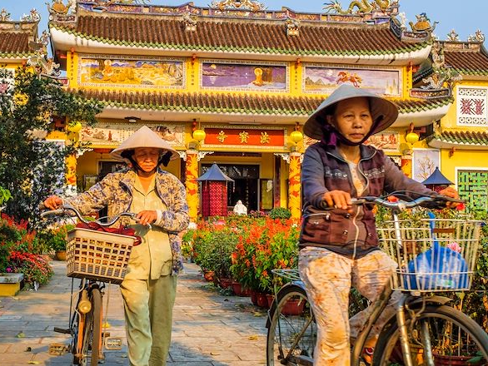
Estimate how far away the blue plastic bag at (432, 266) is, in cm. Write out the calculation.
Edges: (407, 266), (468, 266)
Physical size ≈ 25.5 cm
Apparent size = 468 - 407 = 61 px
Focal length ≈ 680 px
Depth = focal length × physical size / apparent size = 680 × 25.5 / 61 = 284.3 cm
